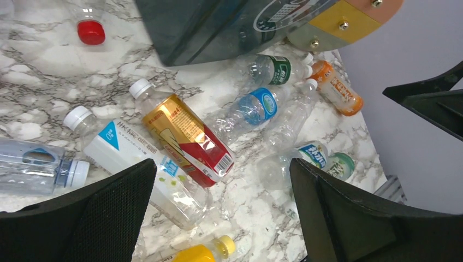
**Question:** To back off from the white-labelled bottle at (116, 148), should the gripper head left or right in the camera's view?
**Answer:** Right

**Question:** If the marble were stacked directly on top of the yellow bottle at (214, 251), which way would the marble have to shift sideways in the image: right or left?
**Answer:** Right

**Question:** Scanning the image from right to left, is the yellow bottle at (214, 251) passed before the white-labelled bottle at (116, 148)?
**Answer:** Yes

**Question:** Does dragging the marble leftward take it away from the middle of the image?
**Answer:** Yes

